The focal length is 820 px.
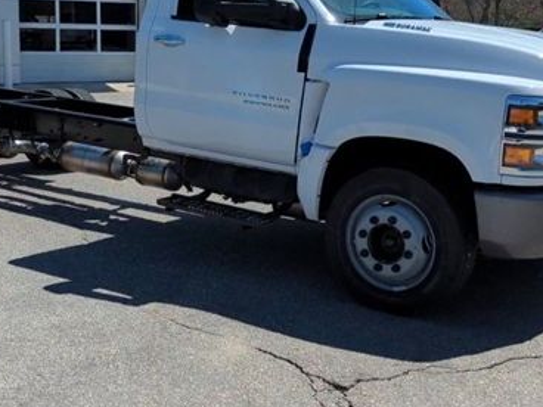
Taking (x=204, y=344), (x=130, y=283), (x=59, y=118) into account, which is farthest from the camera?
(x=59, y=118)

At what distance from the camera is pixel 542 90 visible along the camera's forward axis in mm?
4535

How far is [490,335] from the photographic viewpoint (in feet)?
16.0

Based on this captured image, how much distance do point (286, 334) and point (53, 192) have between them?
13.7 ft

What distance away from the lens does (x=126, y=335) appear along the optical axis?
4.56m

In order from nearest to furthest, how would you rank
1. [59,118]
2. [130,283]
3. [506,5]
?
[130,283], [59,118], [506,5]

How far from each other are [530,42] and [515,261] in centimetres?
187

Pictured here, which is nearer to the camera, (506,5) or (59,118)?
(59,118)

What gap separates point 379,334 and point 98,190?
4.42m

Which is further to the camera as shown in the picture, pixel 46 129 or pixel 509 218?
pixel 46 129

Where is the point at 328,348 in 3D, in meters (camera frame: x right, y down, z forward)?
(0.30, 0.78, 4.55)

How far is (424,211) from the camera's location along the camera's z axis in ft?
15.9

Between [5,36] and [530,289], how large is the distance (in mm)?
15395

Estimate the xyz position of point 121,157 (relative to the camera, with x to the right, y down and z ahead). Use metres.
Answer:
(-1.26, -0.39, 6.84)

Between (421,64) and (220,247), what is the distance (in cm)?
234

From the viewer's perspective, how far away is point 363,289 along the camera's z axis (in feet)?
16.8

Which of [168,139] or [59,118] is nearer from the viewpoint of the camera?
[168,139]

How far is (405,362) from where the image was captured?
174 inches

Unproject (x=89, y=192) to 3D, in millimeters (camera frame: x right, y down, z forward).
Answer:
(-1852, -109, 8285)

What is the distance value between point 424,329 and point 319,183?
1089 mm

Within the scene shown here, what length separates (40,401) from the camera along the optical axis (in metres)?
3.73

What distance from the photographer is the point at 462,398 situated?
4.04 metres

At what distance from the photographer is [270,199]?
5716 millimetres
